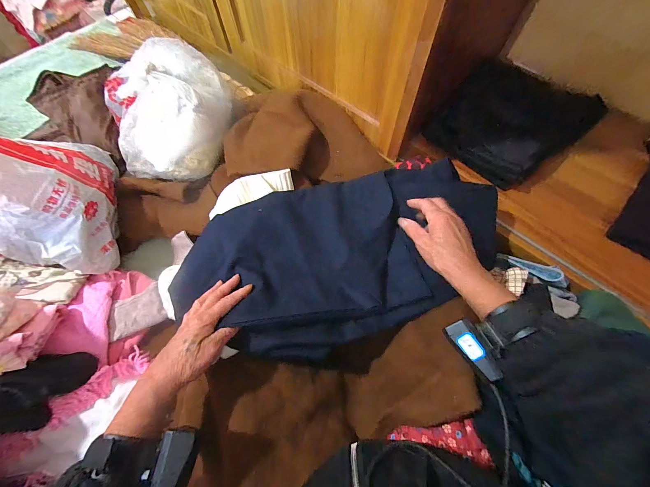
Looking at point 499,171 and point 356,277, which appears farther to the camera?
point 499,171

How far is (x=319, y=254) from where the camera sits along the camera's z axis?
1.439 feet

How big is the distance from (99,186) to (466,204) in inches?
26.91

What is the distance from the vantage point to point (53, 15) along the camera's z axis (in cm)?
147.7

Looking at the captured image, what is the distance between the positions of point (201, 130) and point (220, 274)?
0.316 meters

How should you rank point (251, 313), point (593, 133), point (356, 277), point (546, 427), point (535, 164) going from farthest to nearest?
point (593, 133) → point (535, 164) → point (356, 277) → point (251, 313) → point (546, 427)

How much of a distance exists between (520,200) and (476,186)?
0.168 meters

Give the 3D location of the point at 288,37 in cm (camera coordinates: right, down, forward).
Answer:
(-7.8, -43.6, 57.9)

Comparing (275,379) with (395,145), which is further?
(395,145)

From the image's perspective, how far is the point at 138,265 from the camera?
0.611 meters

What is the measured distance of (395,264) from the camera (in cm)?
42.3

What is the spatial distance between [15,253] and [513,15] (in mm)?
1081

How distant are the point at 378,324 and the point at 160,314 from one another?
415 millimetres

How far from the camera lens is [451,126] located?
0.577 metres

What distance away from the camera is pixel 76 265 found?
0.493 metres

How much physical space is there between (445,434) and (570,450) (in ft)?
0.484

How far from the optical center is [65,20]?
1510 millimetres

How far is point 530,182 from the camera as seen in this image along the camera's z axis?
1.809 ft

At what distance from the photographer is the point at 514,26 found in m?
0.599

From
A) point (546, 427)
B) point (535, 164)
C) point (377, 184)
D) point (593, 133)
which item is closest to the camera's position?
point (546, 427)

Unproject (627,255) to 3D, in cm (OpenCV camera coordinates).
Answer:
(55.0, 2.2, 49.8)

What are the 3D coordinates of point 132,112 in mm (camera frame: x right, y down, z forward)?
(-389, -265, 553)

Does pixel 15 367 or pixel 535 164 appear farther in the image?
pixel 535 164
